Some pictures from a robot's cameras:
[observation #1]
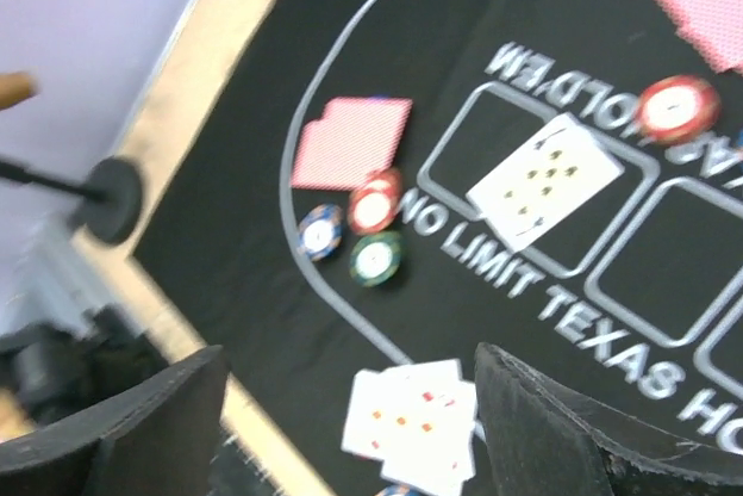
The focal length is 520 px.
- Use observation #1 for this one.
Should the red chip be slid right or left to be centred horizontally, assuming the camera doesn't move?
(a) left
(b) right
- a
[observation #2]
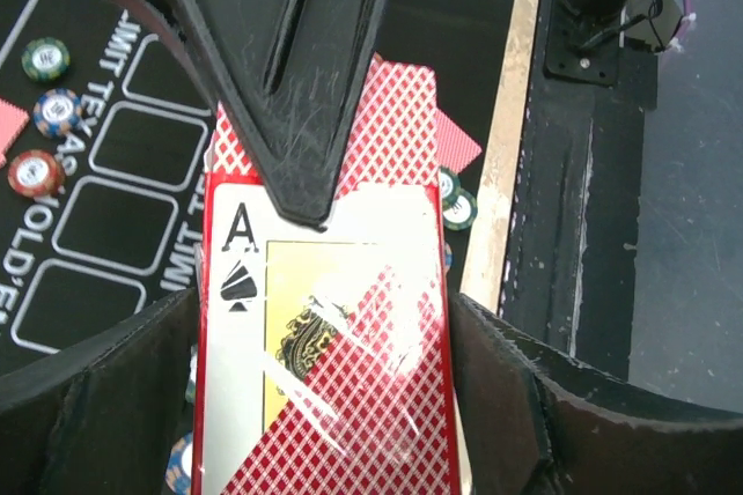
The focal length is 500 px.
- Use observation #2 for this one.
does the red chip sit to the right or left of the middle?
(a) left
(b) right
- a
